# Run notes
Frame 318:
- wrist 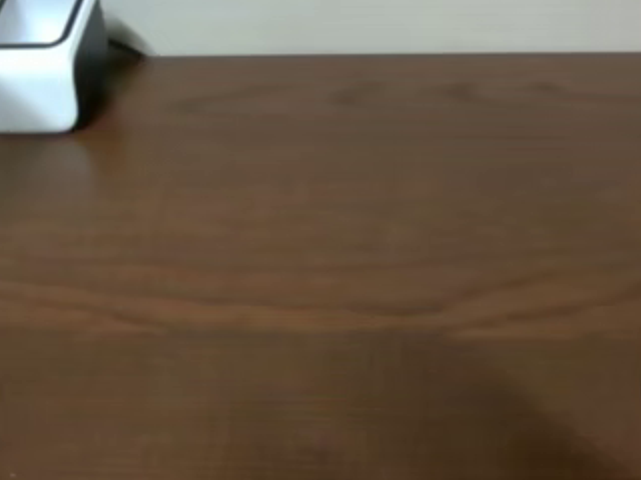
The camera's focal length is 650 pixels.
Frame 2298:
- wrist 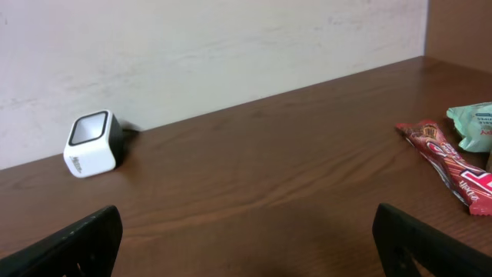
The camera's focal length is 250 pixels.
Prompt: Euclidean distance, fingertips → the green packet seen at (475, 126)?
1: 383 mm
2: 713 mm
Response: 1: 383 mm

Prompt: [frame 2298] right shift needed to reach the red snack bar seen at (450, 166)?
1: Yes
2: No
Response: 1: Yes

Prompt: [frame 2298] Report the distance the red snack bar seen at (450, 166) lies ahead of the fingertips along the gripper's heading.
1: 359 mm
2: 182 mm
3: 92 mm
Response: 2: 182 mm

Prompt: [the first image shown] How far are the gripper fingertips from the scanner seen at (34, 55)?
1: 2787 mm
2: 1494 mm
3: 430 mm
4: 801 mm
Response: 3: 430 mm

